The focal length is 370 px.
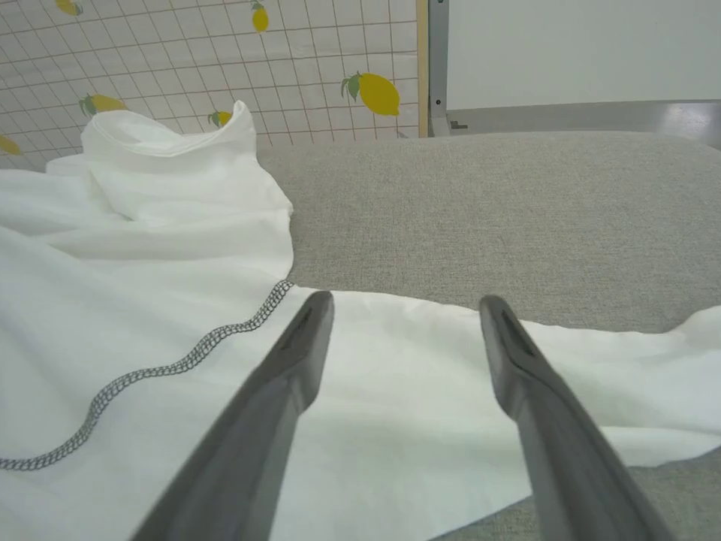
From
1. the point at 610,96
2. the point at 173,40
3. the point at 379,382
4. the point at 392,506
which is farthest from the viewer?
the point at 610,96

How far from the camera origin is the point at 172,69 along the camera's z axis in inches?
30.40

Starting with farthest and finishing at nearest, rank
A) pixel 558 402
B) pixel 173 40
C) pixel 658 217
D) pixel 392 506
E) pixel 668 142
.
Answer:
pixel 173 40, pixel 668 142, pixel 658 217, pixel 392 506, pixel 558 402

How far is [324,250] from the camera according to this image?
0.232 metres

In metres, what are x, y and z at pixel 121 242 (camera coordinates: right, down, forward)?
(-0.153, -0.018, 0.246)

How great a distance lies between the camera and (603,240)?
0.220 metres

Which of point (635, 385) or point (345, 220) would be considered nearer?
point (635, 385)

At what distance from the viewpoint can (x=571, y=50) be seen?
0.805 m

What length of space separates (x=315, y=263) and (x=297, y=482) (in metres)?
0.117

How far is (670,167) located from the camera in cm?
27.7

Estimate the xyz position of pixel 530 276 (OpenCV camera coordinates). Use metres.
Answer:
(0.097, 0.003, 0.203)

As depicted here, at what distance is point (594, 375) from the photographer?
15.9 cm

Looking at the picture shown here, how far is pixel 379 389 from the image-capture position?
0.555 ft

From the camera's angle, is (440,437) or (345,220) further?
(345,220)

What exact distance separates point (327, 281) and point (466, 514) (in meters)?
0.130

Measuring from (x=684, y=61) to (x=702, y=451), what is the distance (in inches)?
42.16

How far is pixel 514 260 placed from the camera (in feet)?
0.696

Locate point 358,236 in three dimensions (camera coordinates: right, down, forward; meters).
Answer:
(-0.001, -0.022, 0.239)

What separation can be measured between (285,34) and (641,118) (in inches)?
35.91

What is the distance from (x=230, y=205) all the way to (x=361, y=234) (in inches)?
4.00

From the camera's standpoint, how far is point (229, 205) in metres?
0.271

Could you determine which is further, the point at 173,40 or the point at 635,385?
the point at 173,40

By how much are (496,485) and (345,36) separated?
2.511 ft
